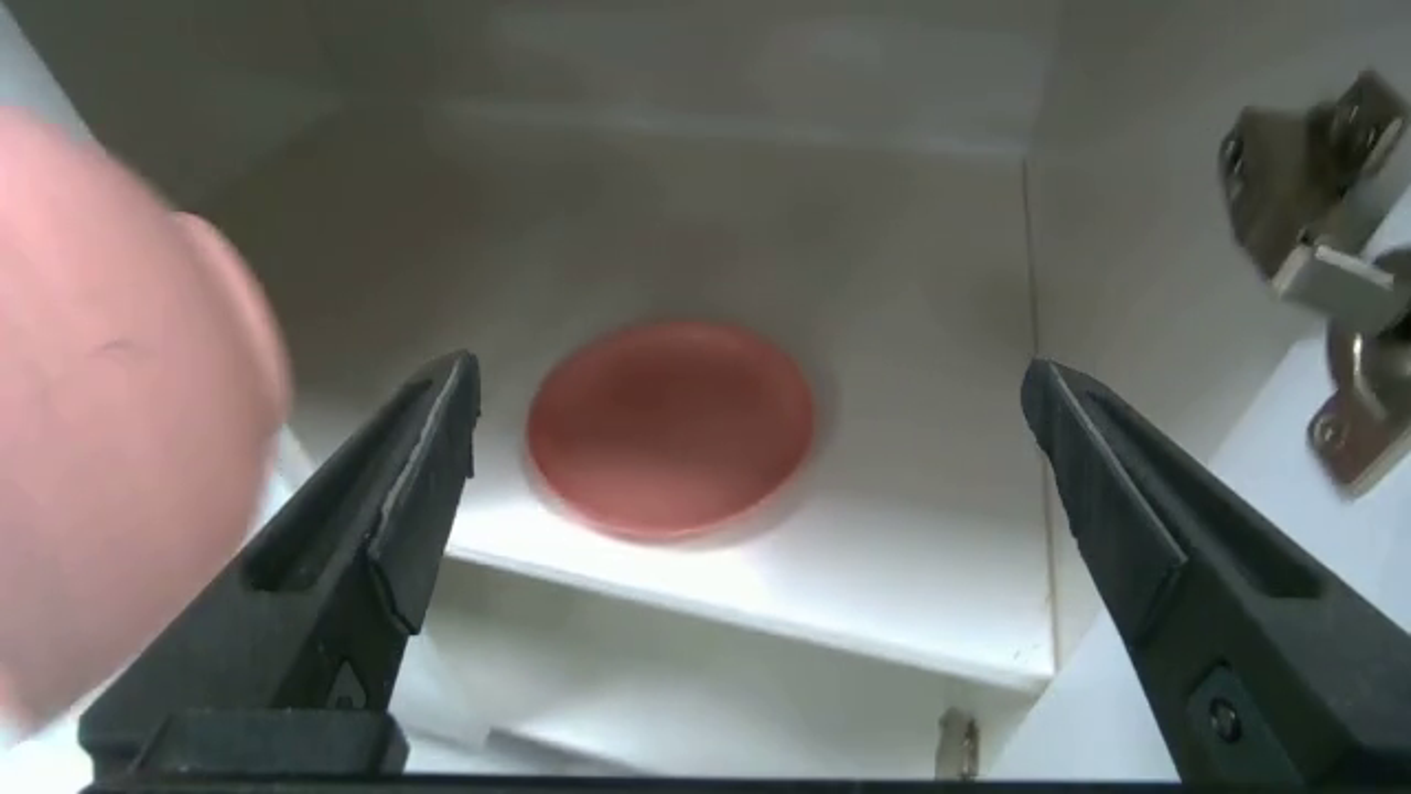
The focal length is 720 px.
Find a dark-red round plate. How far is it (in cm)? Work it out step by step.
Position in the image: (669, 426)
Opposite edges: (525, 433), (814, 433)
Size in pixels = 814 − 525 = 289 px
Real size ≈ 17.3 cm
Depth = focal length × real size ÷ size in pixels = 720 × 17.3 ÷ 289 = 43.1 cm
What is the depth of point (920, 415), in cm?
45.2
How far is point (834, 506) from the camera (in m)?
0.405
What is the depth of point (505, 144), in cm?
72.0
